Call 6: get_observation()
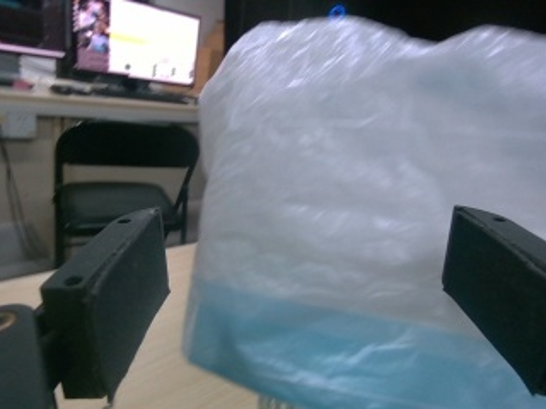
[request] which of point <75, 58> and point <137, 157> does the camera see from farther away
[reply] point <75, 58>
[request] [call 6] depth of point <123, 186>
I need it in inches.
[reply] 60.1 inches
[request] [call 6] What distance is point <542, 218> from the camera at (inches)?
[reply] 4.3 inches
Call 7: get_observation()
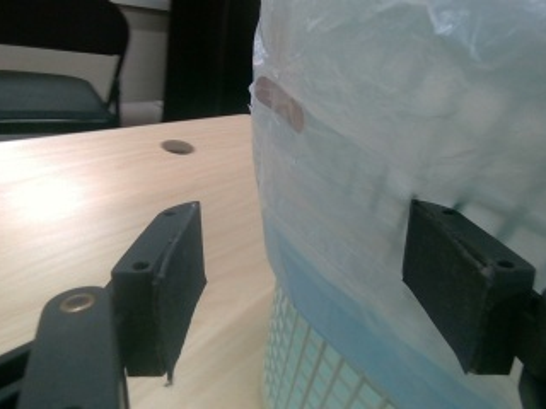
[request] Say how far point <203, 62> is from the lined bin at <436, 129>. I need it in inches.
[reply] 63.3 inches
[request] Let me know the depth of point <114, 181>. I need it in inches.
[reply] 17.7 inches
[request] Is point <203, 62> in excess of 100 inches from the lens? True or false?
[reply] false
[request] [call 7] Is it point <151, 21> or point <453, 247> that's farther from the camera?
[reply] point <151, 21>
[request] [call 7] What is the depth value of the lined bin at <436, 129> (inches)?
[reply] 3.7 inches
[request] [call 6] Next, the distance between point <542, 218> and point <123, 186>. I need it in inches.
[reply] 62.3 inches
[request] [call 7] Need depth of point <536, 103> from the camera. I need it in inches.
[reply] 3.5 inches
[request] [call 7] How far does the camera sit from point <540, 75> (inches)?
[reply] 3.1 inches
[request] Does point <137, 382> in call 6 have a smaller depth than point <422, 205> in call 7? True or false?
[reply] false
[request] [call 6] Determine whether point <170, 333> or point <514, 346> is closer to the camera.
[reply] point <514, 346>
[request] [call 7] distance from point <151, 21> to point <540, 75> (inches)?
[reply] 76.7 inches
